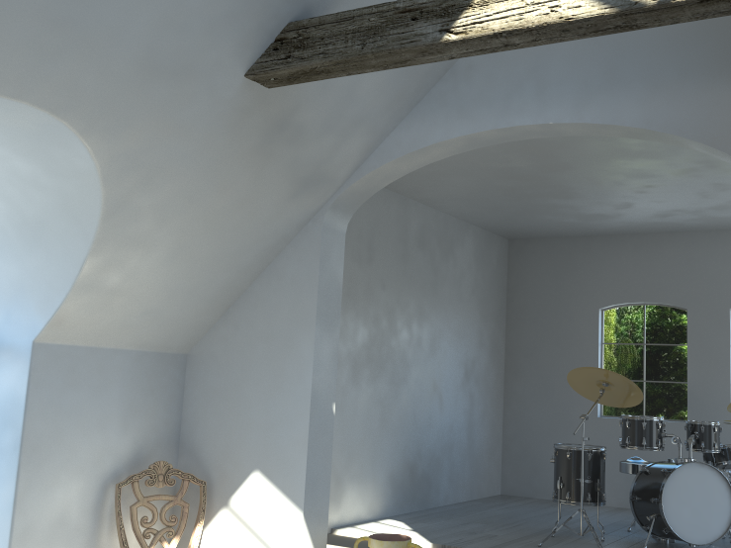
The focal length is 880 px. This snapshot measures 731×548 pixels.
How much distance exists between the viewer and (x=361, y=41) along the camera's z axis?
3858 mm

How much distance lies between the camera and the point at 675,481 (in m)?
6.71

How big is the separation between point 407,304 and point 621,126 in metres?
4.08

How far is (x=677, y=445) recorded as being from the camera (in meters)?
9.01

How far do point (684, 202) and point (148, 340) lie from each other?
16.3 ft

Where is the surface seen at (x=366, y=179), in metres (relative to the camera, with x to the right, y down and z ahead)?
(0.01, -0.58, 5.33)

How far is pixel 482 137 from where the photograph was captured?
4.98 metres

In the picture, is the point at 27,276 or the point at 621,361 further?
the point at 621,361

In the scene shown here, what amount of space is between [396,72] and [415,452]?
455 centimetres

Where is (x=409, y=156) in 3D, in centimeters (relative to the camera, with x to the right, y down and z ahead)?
(26, -70, 519)

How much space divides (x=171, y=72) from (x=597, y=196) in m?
4.88

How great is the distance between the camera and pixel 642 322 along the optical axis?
9473mm

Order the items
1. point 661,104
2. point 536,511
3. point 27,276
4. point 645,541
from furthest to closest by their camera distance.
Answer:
point 536,511 → point 645,541 → point 27,276 → point 661,104

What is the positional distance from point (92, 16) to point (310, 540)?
10.5 ft

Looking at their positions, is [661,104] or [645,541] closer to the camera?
[661,104]

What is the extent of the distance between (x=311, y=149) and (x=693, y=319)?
5.72 metres

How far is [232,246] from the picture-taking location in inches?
206

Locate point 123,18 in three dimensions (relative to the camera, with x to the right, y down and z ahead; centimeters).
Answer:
(-98, -104, 360)

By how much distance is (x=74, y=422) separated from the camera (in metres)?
5.10

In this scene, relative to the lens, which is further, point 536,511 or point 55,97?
point 536,511

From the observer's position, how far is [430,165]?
7086 mm

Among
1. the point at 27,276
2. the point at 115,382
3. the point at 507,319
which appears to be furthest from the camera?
the point at 507,319

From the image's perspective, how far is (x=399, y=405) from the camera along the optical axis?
813 centimetres
